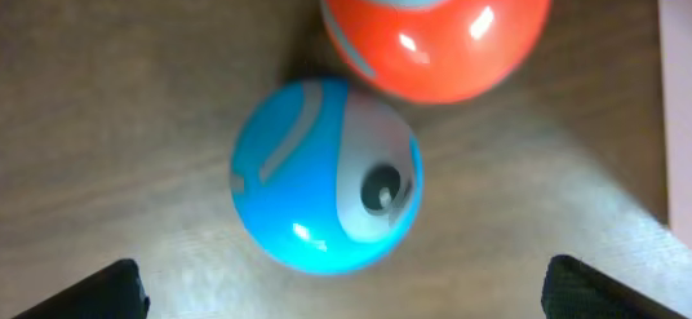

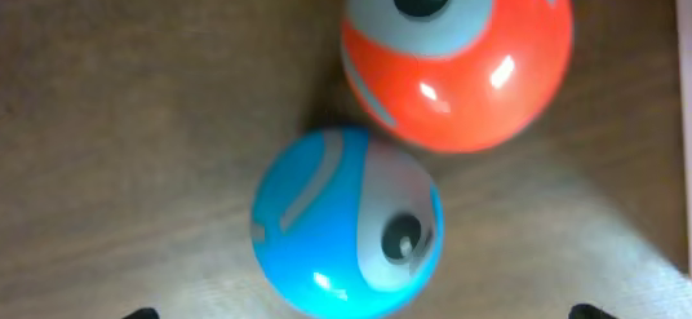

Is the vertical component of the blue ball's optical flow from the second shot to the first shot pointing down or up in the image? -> Up.
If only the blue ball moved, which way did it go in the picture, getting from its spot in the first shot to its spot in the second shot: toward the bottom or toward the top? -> Toward the bottom.
